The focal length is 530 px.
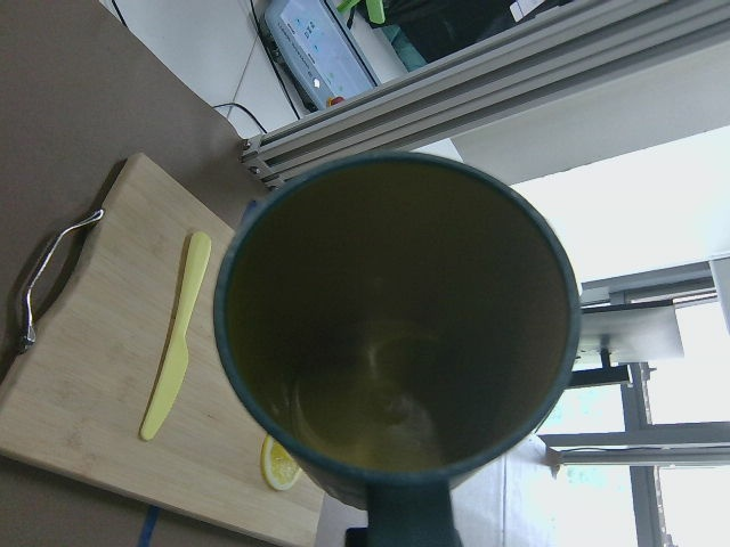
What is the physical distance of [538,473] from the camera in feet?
4.13

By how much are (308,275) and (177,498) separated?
0.33 meters

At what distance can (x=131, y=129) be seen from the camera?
1.449 ft

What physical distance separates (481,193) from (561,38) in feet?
1.09

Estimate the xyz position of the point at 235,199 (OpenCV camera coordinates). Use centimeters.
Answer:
(-13.0, -7.7, 53.0)

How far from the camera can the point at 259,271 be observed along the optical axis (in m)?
0.12

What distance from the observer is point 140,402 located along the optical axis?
38.8 centimetres

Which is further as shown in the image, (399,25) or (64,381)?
(399,25)

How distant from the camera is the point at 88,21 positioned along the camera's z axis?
16.76 inches

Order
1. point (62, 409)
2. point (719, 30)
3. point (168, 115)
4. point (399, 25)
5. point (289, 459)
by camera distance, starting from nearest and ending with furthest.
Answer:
point (62, 409), point (719, 30), point (168, 115), point (289, 459), point (399, 25)

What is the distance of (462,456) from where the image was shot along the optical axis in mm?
146

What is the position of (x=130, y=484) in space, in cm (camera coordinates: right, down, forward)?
(-16.4, 14.5, 36.9)

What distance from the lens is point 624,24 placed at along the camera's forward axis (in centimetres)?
37.8

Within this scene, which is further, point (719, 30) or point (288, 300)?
point (719, 30)

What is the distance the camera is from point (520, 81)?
1.387ft

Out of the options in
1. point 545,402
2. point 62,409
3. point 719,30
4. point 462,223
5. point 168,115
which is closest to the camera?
point 545,402

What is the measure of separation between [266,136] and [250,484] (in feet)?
1.10

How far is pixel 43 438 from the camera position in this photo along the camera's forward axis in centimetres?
32.6

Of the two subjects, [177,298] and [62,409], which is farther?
[177,298]

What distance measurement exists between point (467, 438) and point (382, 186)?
0.08 meters

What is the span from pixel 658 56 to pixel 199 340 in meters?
0.42

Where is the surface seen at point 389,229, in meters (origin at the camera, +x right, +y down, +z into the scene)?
(0.006, -0.013, 0.142)

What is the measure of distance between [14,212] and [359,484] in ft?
1.16
